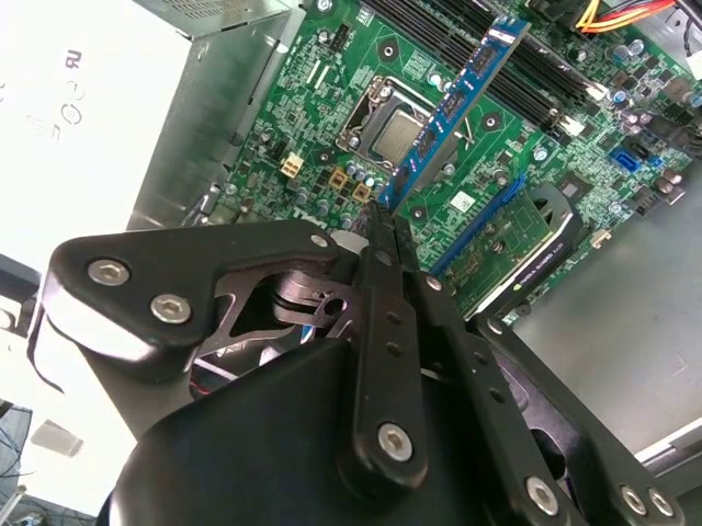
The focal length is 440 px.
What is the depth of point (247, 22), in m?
0.173
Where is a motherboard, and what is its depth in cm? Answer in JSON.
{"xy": [566, 150], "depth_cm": 27.0}
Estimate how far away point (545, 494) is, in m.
0.068
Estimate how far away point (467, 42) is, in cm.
24.0
